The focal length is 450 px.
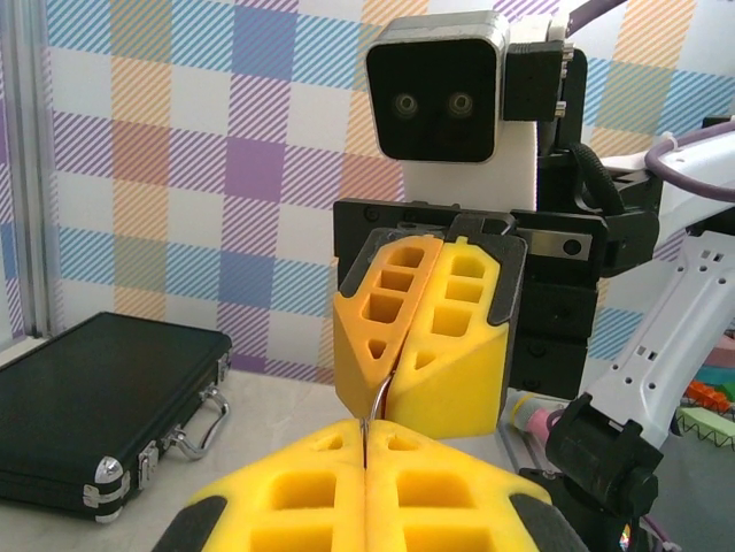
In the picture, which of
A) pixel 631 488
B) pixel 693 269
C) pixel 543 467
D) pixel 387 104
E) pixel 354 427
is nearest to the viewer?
pixel 354 427

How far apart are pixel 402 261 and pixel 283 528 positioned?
99 millimetres

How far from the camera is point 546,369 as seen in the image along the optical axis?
17.0 centimetres

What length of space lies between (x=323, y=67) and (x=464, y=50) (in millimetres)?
569

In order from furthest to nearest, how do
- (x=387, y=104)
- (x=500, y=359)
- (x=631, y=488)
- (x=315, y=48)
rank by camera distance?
1. (x=315, y=48)
2. (x=631, y=488)
3. (x=387, y=104)
4. (x=500, y=359)

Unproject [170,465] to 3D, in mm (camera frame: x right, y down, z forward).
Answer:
(-204, 201, 480)

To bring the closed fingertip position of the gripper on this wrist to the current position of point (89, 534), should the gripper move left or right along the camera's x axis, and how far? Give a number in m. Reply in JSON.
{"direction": "left", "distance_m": 0.236}

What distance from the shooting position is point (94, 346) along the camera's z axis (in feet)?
1.851

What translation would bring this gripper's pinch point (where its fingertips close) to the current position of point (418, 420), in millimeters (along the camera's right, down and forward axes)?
(13, 0, 17)

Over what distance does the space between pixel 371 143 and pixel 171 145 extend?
0.304m

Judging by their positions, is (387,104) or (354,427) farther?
(387,104)

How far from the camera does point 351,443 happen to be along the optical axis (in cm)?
8.0

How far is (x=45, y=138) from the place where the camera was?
0.677 meters

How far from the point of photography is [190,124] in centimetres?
67.3

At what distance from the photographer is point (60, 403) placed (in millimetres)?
450

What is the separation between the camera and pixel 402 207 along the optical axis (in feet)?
0.565

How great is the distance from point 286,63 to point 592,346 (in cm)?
65.5

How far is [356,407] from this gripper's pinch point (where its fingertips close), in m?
0.027

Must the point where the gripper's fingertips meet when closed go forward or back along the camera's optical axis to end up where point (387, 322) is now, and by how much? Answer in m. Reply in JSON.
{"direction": "forward", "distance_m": 0.039}

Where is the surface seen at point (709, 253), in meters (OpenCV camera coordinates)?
(0.309, -0.021, 0.396)

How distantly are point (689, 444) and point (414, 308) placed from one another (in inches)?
30.04

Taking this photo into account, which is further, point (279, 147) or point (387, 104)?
point (279, 147)

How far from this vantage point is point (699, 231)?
401 mm

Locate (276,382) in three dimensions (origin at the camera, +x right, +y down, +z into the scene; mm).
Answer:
(-126, 156, 672)

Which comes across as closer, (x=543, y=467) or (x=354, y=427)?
(x=354, y=427)

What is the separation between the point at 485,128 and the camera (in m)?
0.145

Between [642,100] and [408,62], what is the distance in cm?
66.1
